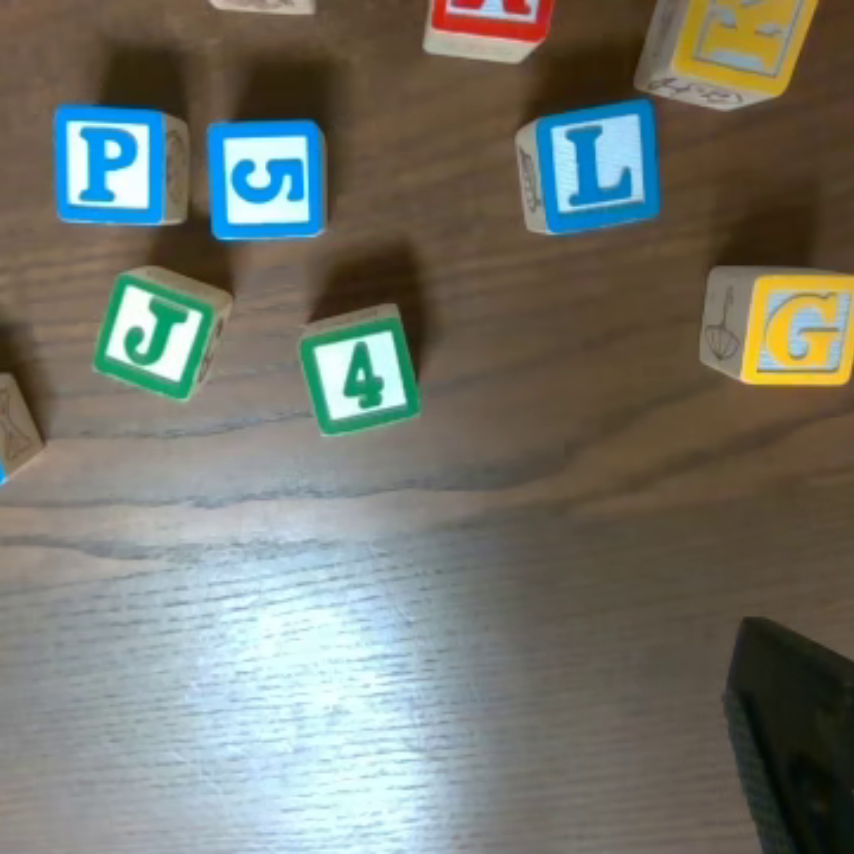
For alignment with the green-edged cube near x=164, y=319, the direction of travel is left.
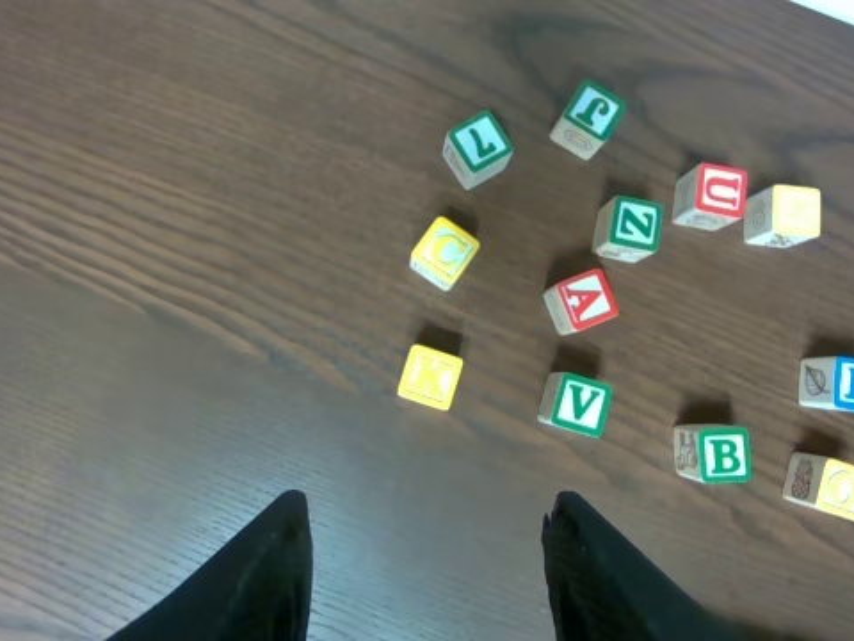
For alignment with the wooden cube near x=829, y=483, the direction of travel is right.
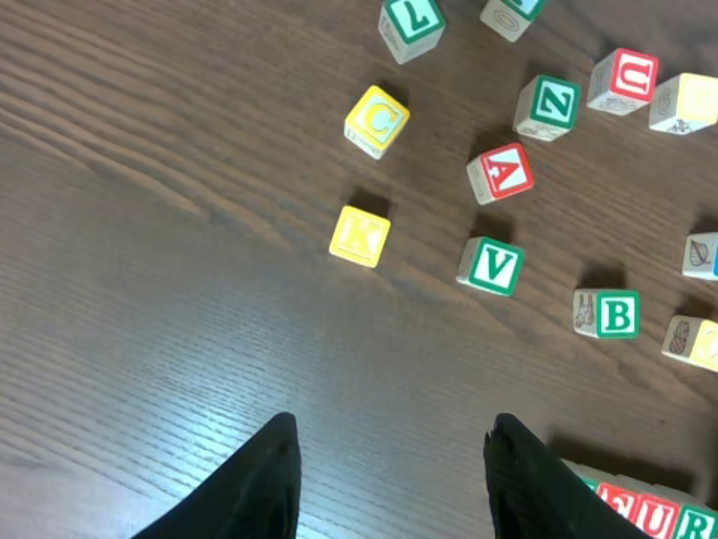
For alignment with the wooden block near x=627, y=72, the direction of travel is right.
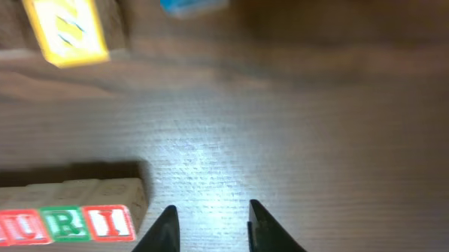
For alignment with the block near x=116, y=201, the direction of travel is left.
